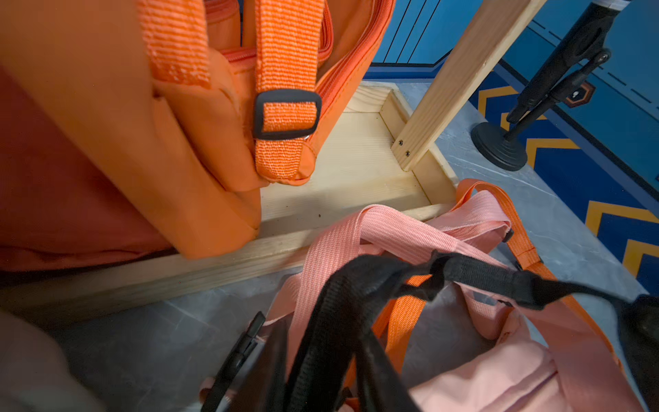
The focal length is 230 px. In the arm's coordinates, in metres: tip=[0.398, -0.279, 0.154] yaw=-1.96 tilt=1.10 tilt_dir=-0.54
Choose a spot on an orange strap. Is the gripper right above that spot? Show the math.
Orange strap: at (289, 20)
Where the gripper would land: (279, 355)
Gap right in the image ~ -0.031 m (measured in the arm's xy plane; from this camera angle, the point appears right of the landing spot)
Gap up in the image ~ 0.090 m
Image right, in the arm's axes = (cos(yaw), sin(yaw)) = (cos(-1.96), sin(-1.96)) = (-0.379, -0.925)
Image up, in the arm's axes = (-sin(yaw), cos(yaw)) = (0.925, -0.379)
Move = gap right * image right + gap up * image up = -0.031 * (-0.379, -0.925) + 0.090 * (0.925, -0.379) = (0.095, -0.005) m
Goal = tip + move = (0.398, -0.279) + (0.095, -0.005) = (0.493, -0.284) m
Distance to move = sqrt(0.095**2 + (-0.005)**2) = 0.095 m
Lined up (within 0.02 m)? 0.095 >= 0.02, so no
